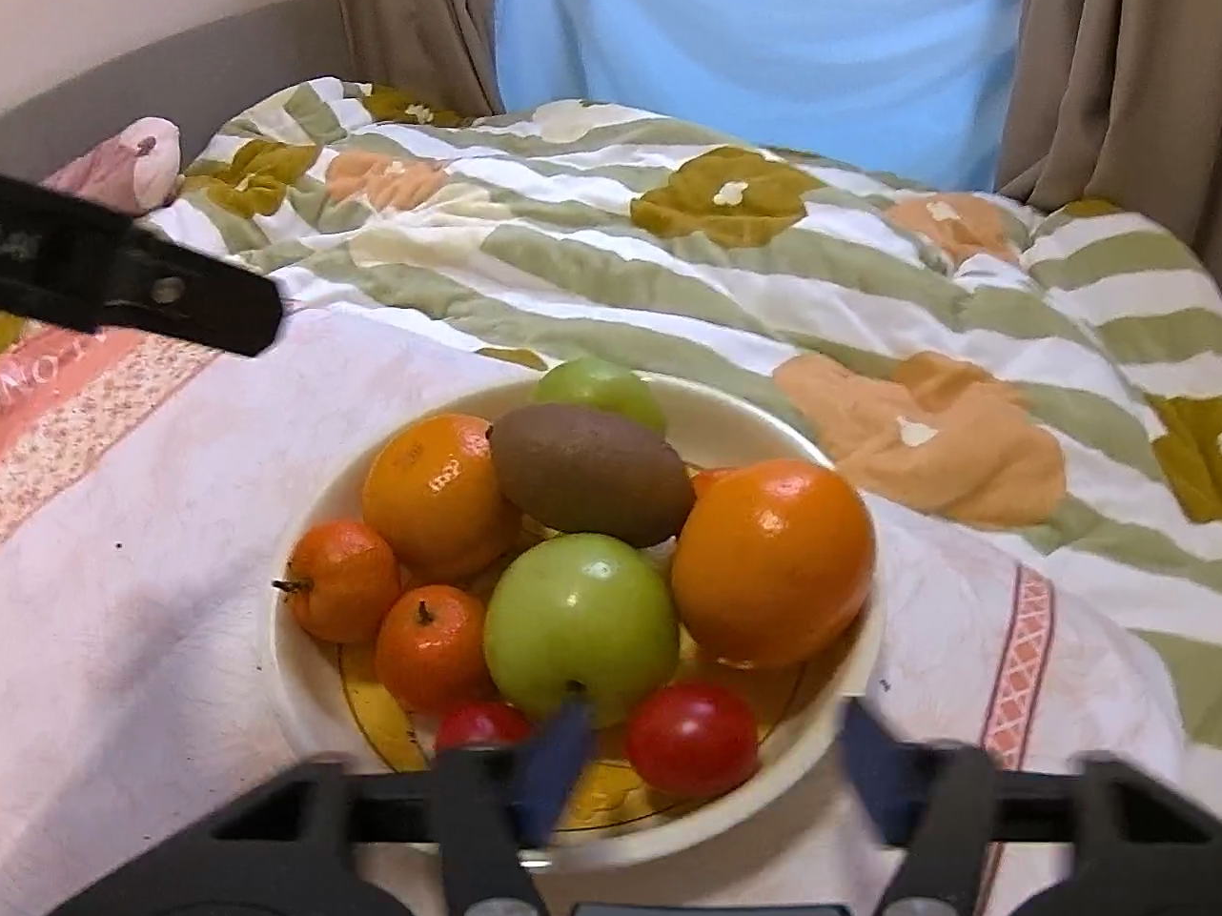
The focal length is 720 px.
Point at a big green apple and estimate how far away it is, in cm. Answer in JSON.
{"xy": [581, 630], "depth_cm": 18.1}
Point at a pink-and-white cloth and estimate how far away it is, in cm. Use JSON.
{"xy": [108, 568], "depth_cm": 24.1}
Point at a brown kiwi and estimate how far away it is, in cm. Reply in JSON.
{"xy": [591, 475], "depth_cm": 20.7}
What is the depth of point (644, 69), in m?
1.291
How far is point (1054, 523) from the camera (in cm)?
53.9
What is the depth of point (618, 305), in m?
0.758
